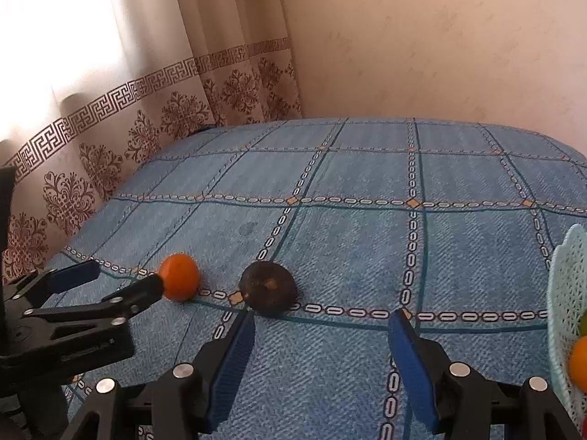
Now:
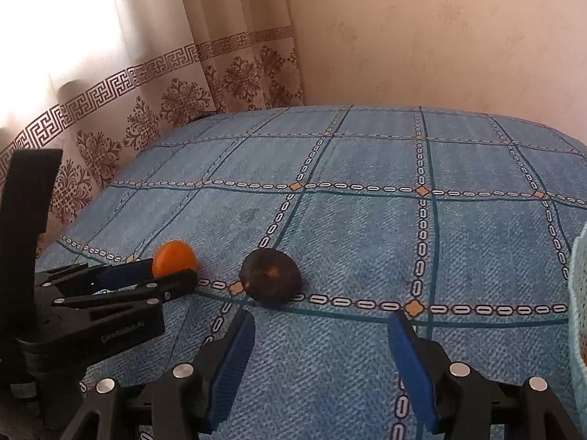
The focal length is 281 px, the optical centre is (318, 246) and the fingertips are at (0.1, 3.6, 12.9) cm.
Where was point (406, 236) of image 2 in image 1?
[396, 247]
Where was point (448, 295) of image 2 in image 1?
[435, 303]
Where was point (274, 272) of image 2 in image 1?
[271, 283]
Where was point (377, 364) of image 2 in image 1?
[367, 367]
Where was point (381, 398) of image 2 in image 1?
[370, 399]
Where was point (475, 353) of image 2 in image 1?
[460, 357]
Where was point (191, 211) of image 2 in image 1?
[192, 224]
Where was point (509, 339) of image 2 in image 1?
[493, 344]
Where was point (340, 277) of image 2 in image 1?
[333, 288]
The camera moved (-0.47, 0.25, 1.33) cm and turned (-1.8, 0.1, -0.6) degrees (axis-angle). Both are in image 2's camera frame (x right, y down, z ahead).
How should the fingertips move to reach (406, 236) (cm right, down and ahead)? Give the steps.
In image 1: (396, 247)
Lens distortion: too large to triangulate
Depth ≈ 21.2 cm
Right of the camera ≈ 6.9 cm
Down from the camera ≈ -0.8 cm
Offset = (right, down, depth) − fingertips = (6.9, -0.8, 21.2) − (0.1, 3.6, 12.9) = (6.8, -4.4, 8.3) cm
If I closed now, would that point be between the fingertips? no
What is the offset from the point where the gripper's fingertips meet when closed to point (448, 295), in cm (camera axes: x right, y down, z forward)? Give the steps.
In image 1: (435, 303)
Lens distortion: too large to triangulate
Depth ≈ 17.0 cm
Right of the camera ≈ 8.6 cm
Down from the camera ≈ 3.3 cm
Offset = (right, down, depth) − fingertips = (8.6, 3.3, 17.0) − (0.1, 3.6, 12.9) = (8.5, -0.3, 4.1) cm
If I closed now, would that point be between the fingertips? no
